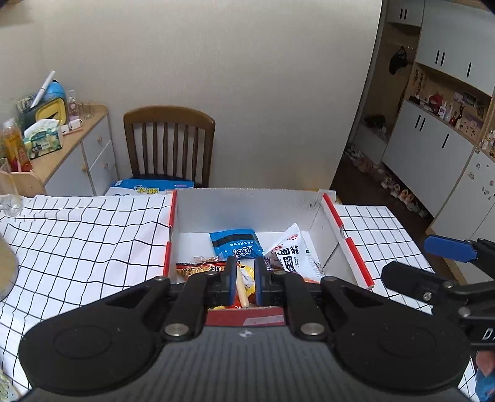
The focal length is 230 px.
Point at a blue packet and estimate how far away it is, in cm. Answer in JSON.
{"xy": [241, 243], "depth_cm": 40.4}
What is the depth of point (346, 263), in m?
0.34
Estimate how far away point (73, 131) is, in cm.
68.5
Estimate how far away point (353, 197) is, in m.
1.98
